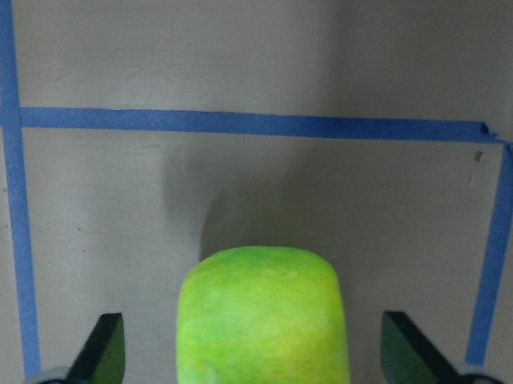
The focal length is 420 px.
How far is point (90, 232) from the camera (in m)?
0.220
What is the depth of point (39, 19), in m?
0.197
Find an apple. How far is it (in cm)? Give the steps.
Position in the image: (261, 317)
Edge pixels: (178, 315), (343, 315)
Size in pixels = 343 - 178 = 165 px
Real size: about 6.6 cm
Depth = focal length * real size / size in pixels = 420 * 6.6 / 165 = 16.8 cm
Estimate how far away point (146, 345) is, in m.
0.233
